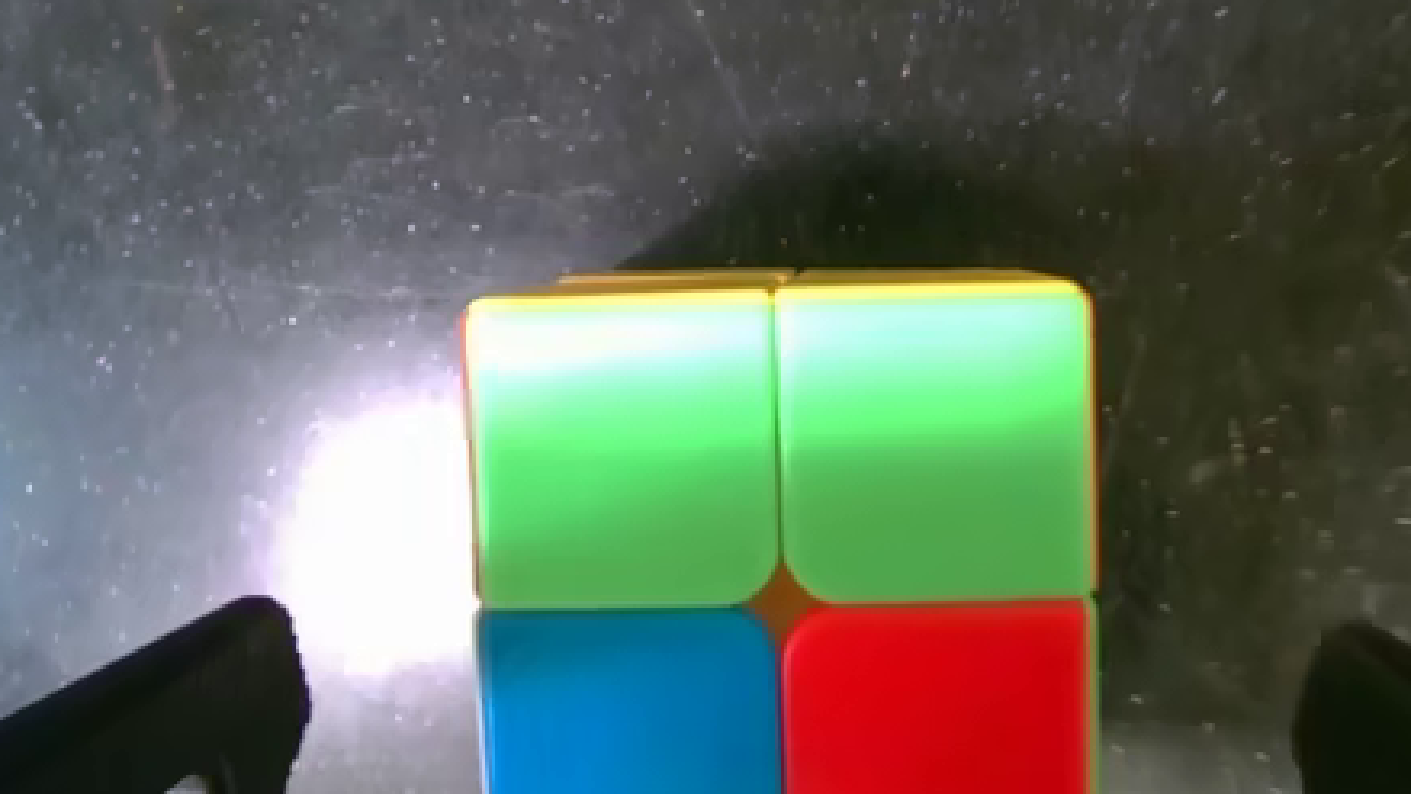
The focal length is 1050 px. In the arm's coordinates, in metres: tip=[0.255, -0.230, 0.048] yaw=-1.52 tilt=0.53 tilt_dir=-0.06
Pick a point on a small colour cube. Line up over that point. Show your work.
Small colour cube: at (779, 570)
Going straight down, the gripper lands at: (812, 622)
Error right in the picture ≈ -0.003 m
Error up in the picture ≈ 0.007 m
Picture right, in the arm's axes = (cos(yaw), sin(yaw)) = (cos(-1.52), sin(-1.52)) = (0.051, -0.999)
Picture up, in the arm's axes = (-sin(yaw), cos(yaw)) = (0.999, 0.051)
Move = error right × picture right + error up × picture up = -0.003 × (0.051, -0.999) + 0.007 × (0.999, 0.051) = (0.007, 0.003) m
New position = tip + move = (0.255, -0.230) + (0.007, 0.003) = (0.262, -0.227) m
Distance to move = √(0.007² + 0.003²) = 0.008 m
Lined up already (within 0.02 m)? 0.008 < 0.02, so yes
